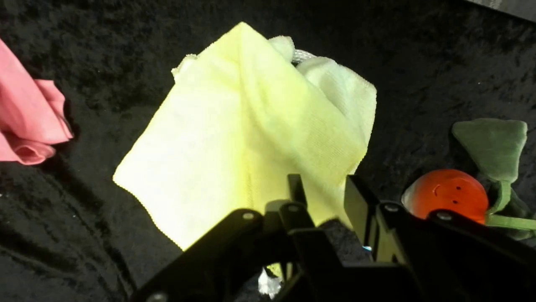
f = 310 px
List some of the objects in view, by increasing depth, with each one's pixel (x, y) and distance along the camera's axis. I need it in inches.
- yellow cloth: [237, 118]; 9.9 in
- pink cloth: [32, 119]; 11.2 in
- green fabric leaf: [496, 146]; 12.2 in

